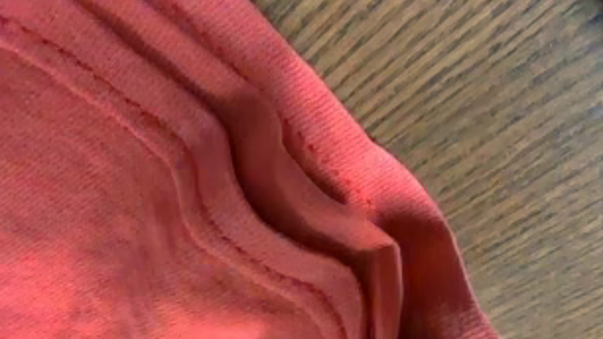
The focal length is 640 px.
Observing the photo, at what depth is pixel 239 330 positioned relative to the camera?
0.126 m

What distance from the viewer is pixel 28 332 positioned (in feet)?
0.460

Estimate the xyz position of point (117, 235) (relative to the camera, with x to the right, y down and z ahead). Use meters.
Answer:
(-0.034, 0.013, 0.123)

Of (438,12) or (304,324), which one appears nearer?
(438,12)

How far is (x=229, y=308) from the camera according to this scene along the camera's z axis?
0.123 metres

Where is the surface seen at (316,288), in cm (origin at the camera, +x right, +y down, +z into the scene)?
(0.3, 2.2, 11.5)

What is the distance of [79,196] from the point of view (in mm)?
121

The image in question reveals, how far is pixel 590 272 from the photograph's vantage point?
11.4 cm

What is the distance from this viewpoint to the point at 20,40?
0.107 m

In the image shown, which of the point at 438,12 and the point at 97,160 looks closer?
the point at 438,12

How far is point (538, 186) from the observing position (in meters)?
0.107

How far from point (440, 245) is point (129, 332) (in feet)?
0.222

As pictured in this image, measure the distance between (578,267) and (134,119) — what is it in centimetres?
8.3

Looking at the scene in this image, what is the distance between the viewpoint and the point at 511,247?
0.376ft

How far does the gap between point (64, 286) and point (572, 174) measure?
100mm

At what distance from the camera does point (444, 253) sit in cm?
10.9

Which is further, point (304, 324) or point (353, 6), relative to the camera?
point (304, 324)

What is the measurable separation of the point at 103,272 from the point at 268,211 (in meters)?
0.039

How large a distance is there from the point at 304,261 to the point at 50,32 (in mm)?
55

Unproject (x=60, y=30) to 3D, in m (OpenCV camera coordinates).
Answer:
(-0.037, -0.021, 0.106)

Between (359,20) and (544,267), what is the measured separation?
0.057 m
